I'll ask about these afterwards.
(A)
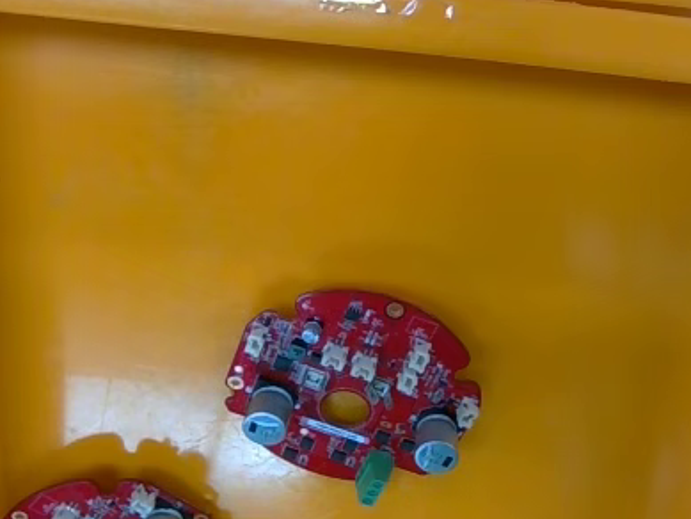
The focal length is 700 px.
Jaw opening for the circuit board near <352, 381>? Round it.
I'd say 0.09 meters.
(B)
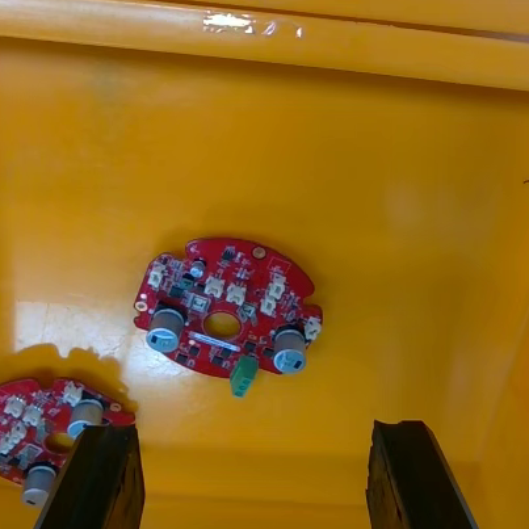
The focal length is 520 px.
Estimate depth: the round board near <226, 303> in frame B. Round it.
0.25 meters, roughly.
